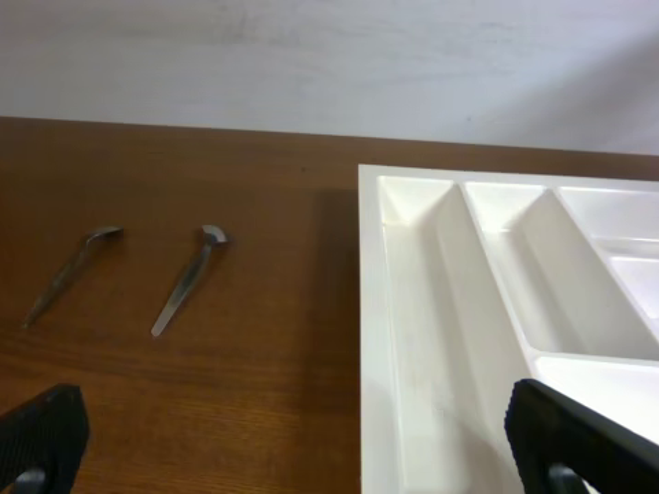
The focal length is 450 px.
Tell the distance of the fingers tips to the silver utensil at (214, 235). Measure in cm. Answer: 33.3
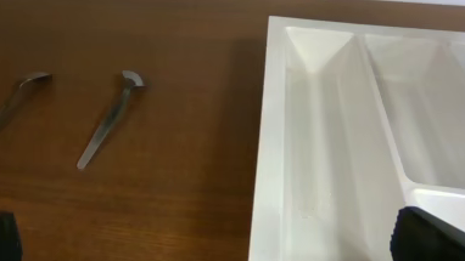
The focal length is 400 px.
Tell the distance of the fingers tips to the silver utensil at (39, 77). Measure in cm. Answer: 37.3
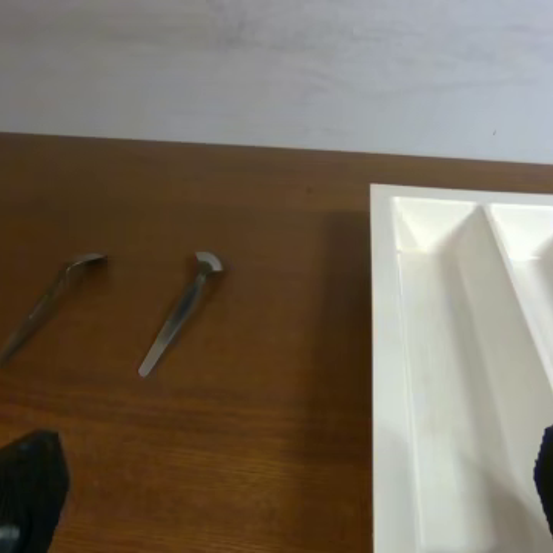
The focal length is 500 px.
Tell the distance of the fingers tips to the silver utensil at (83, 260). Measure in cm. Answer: 37.2
